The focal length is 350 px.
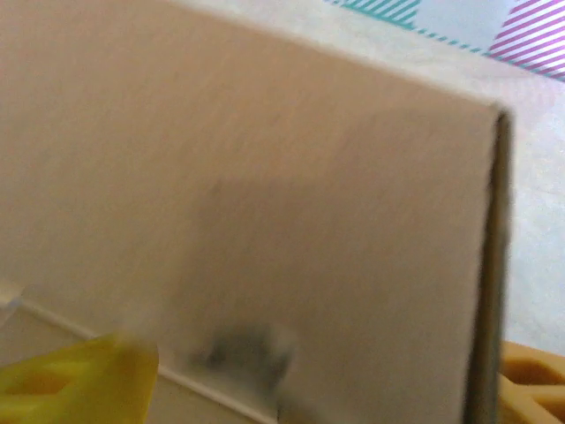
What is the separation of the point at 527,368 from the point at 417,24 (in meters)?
0.42

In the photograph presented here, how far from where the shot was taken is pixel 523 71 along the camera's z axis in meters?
0.34

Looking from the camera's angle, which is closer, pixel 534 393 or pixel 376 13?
pixel 534 393

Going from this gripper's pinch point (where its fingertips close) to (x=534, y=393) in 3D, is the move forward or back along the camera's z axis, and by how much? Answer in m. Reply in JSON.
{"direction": "back", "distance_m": 0.035}

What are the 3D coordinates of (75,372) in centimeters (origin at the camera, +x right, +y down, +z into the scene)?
(-4.2, 3.3, 7.0)

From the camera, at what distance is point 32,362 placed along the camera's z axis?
7.1 centimetres

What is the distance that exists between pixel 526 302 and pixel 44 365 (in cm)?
23.2

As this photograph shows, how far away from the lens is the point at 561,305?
199mm

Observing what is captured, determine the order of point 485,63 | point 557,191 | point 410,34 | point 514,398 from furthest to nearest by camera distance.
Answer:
point 410,34 → point 485,63 → point 557,191 → point 514,398

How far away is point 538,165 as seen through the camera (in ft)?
0.87

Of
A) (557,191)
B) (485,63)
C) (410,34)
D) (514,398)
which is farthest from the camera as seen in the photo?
(410,34)

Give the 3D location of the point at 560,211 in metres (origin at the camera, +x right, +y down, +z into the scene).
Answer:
(0.196, -0.001, 0.239)

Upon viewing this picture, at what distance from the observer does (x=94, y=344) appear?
0.08 meters

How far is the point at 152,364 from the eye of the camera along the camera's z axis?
9.0 centimetres

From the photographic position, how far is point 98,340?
81mm

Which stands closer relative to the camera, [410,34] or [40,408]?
[40,408]

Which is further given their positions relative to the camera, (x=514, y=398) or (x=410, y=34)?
(x=410, y=34)

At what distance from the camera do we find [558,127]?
29.1 centimetres

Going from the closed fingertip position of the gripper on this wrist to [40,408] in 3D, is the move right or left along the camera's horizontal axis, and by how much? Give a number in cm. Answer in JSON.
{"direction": "left", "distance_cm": 4.1}

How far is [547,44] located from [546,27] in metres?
0.02

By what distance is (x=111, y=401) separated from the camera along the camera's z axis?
70 millimetres

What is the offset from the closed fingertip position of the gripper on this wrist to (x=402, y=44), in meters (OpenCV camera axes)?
(0.126, -0.209, 0.263)

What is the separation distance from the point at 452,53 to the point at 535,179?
0.17m

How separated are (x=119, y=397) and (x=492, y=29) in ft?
1.47

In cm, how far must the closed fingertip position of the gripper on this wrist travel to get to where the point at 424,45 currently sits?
36.8

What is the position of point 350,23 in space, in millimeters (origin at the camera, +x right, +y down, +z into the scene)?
(79, -208, 377)
